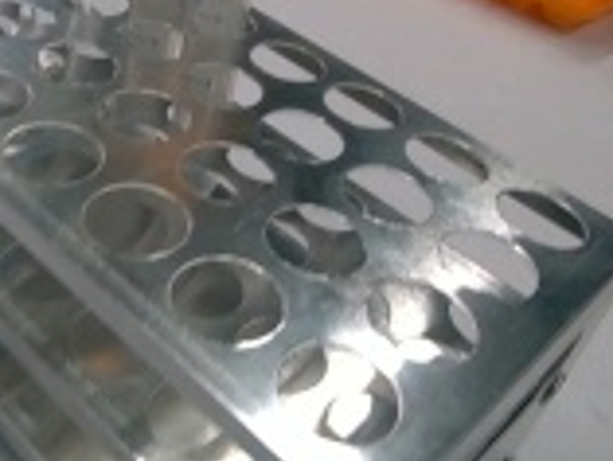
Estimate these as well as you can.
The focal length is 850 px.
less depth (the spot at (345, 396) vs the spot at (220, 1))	The spot at (345, 396)
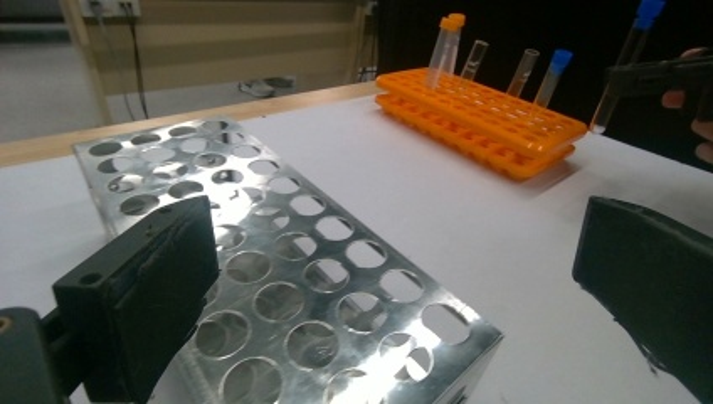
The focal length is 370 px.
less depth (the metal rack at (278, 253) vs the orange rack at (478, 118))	The metal rack
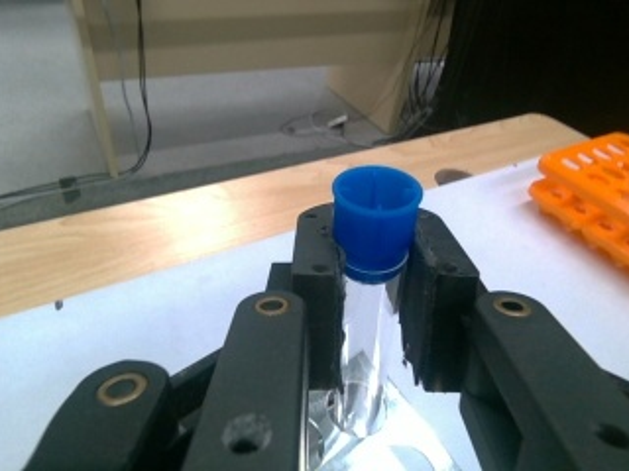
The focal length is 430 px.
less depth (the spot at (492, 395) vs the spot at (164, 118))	The spot at (492, 395)
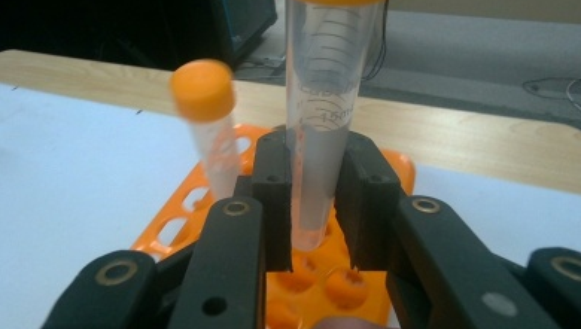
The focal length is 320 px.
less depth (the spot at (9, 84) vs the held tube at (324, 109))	The held tube at (324, 109)
